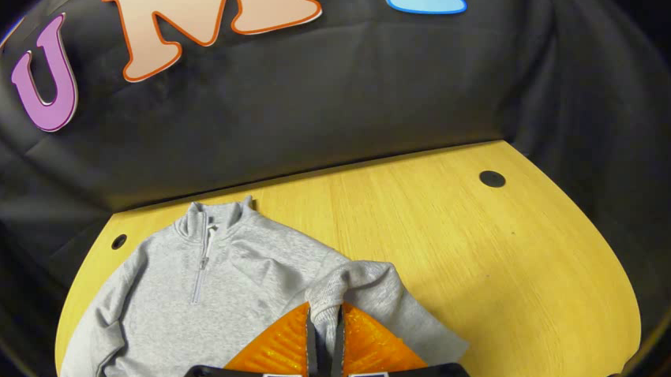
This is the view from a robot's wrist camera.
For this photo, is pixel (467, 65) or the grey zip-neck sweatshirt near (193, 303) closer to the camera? the grey zip-neck sweatshirt near (193, 303)
